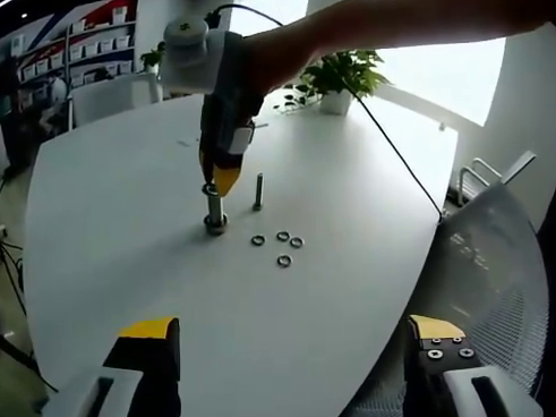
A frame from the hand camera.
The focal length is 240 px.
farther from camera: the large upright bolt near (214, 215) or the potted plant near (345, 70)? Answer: the potted plant
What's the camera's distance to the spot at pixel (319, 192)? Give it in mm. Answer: 443 millimetres
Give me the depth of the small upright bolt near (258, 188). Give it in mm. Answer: 361 millimetres
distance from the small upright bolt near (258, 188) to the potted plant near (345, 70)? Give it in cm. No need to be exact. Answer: 82 centimetres
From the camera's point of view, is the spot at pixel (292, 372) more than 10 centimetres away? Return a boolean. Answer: true
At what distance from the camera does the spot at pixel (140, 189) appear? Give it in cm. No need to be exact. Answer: 39 centimetres
